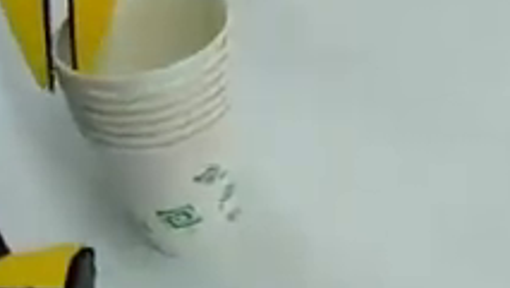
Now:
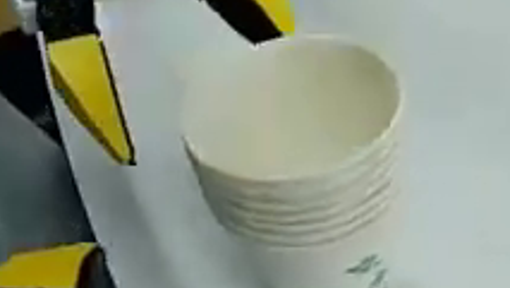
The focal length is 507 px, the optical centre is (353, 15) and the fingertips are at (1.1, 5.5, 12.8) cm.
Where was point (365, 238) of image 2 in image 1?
[206, 143]
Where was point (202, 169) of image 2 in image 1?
[65, 80]
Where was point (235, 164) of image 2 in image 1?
[92, 72]
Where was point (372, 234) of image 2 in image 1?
[212, 139]
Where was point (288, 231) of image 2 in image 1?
[136, 133]
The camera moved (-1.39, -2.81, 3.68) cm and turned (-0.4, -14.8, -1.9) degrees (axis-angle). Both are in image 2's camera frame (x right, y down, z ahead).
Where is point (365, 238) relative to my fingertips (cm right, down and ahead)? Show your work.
Match in image 1: (206, 143)
Lens distortion: too large to triangulate
Depth ≈ 16.1 cm
Right of the camera ≈ 0.4 cm
Down from the camera ≈ 7.6 cm
From the fingertips = (right, down, depth) − fingertips = (0.4, 7.6, 16.1) − (1.1, 5.5, 12.8) = (-0.7, 2.1, 3.3) cm
If I closed now, would that point be between the fingertips? no
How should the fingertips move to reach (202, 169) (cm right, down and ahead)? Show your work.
Match in image 1: (65, 80)
Lens distortion: noticeable, but triangulation still works here
Corrected for the turn = (65, 80) rotated by (0.4, 14.8, 1.9) degrees = (218, 63)
Shift in y = 63 − 169 = -106 px
Pixels from centre = 63 − 15 = 48 px
Depth = (focal length × move down − pixels from centre × move ahead) ÷ shift = (507 × (-2.81) − 48 × 3.68) ÷ (-106) = (-1424.67 − 176.64) ÷ (-106) = -1601.31 ÷ (-106) = 15.1 cm
Right of the camera ≈ -4.8 cm
Down from the camera ≈ 4.9 cm
From the fingertips = (right, down, depth) − fingertips = (-4.8, 4.9, 15.1) − (1.1, 5.5, 12.8) = (-5.9, -0.6, 2.3) cm
If I closed now, would that point be between the fingertips? no
